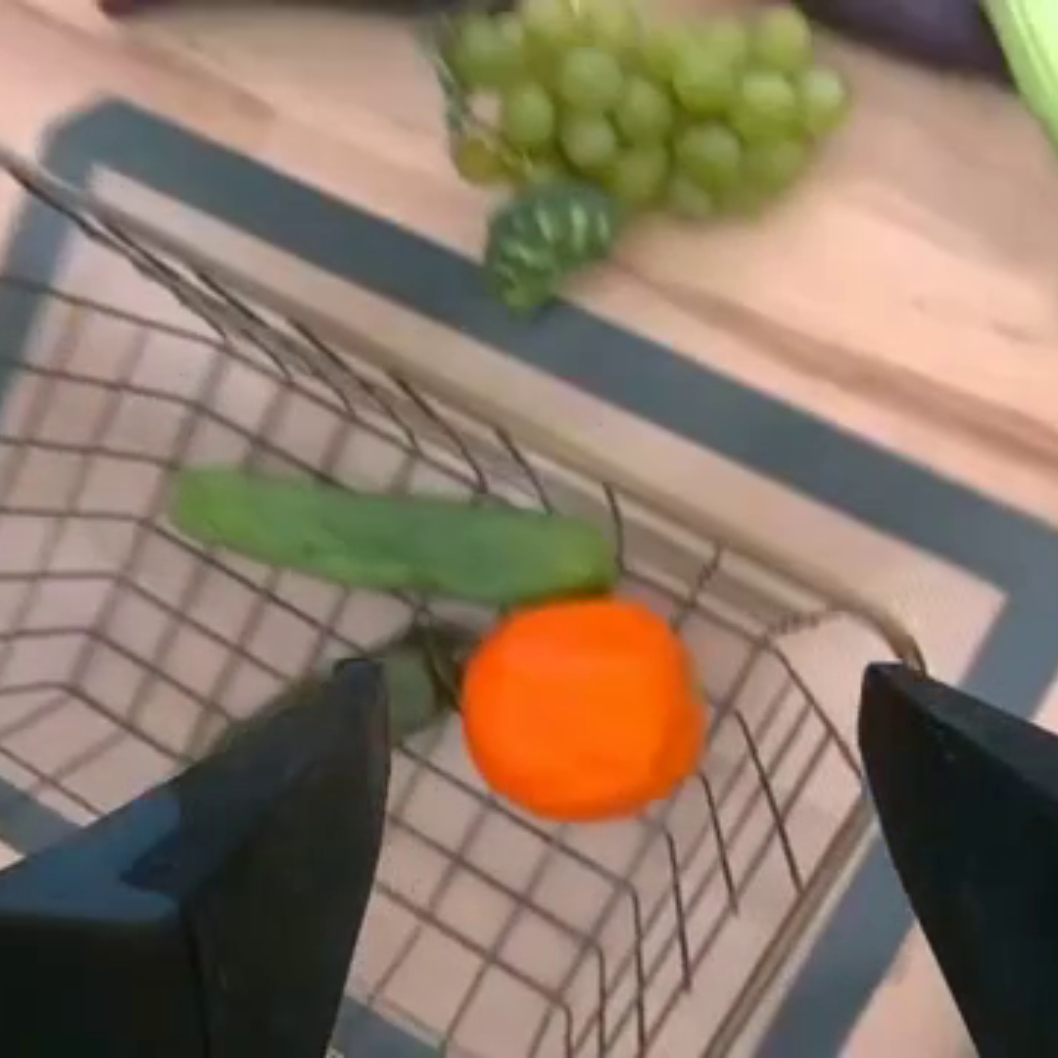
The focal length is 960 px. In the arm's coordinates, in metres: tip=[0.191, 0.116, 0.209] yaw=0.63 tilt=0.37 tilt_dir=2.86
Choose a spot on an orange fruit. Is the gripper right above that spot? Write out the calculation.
Orange fruit: pixel (586, 709)
Spot straight below the gripper: (734, 550)
Gap right in the image: about -0.038 m
Gap up in the image: about -0.042 m
Image right, in the arm's axes = (cos(yaw), sin(yaw)) = (cos(0.63), sin(0.63)) = (0.808, 0.589)
Image up, in the arm's axes = (-sin(yaw), cos(yaw)) = (-0.589, 0.808)
Move = gap right * image right + gap up * image up = -0.038 * (0.808, 0.589) + (-0.042) * (-0.589, 0.808) = (-0.006, -0.056) m
New position = tip + move = (0.191, 0.116) + (-0.006, -0.056) = (0.185, 0.060) m
Length of the move = sqrt((-0.006)^2 + (-0.056)^2) = 0.056 m
Lined up (within 0.02 m)? 0.056 >= 0.02, so no
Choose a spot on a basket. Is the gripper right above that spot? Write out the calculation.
Basket: pixel (4, 671)
Spot straight below the gripper: (734, 550)
Gap right in the image: about -0.294 m
Gap up in the image: about -0.055 m
Image right, in the arm's axes = (cos(yaw), sin(yaw)) = (cos(0.63), sin(0.63)) = (0.808, 0.589)
Image up, in the arm's axes = (-sin(yaw), cos(yaw)) = (-0.589, 0.808)
Move = gap right * image right + gap up * image up = -0.294 * (0.808, 0.589) + (-0.055) * (-0.589, 0.808) = (-0.205, -0.218) m
New position = tip + move = (0.191, 0.116) + (-0.205, -0.218) = (-0.014, -0.102) m
Length of the move = sqrt((-0.205)^2 + (-0.218)^2) = 0.299 m
Lined up (within 0.02 m)? 0.299 >= 0.02, so no
